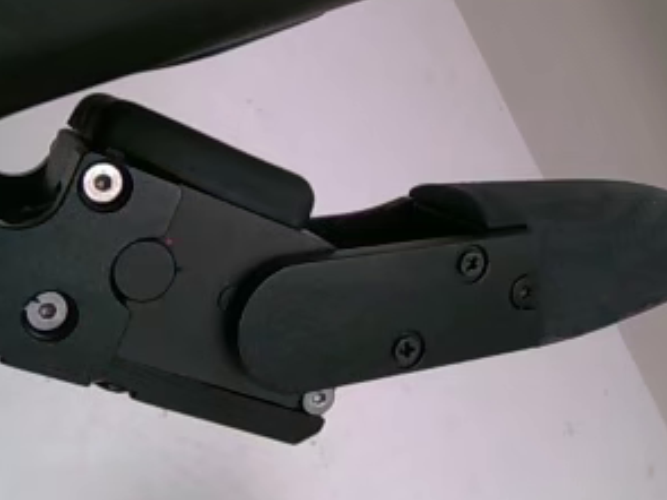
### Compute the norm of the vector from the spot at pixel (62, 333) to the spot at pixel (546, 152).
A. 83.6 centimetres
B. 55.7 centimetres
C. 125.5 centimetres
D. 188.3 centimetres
B. 55.7 centimetres

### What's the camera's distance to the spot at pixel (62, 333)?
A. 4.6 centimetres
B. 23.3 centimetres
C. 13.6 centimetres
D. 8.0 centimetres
D. 8.0 centimetres

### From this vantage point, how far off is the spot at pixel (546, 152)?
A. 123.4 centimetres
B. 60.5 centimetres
B. 60.5 centimetres

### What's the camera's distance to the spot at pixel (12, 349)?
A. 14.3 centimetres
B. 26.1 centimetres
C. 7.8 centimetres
C. 7.8 centimetres

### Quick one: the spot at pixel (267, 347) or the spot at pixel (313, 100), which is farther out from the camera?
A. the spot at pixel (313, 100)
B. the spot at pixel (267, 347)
A. the spot at pixel (313, 100)

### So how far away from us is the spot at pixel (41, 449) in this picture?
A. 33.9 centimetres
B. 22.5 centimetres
B. 22.5 centimetres

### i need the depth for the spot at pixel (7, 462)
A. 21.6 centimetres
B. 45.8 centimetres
A. 21.6 centimetres

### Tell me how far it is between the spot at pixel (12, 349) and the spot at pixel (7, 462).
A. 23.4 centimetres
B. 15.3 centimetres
B. 15.3 centimetres

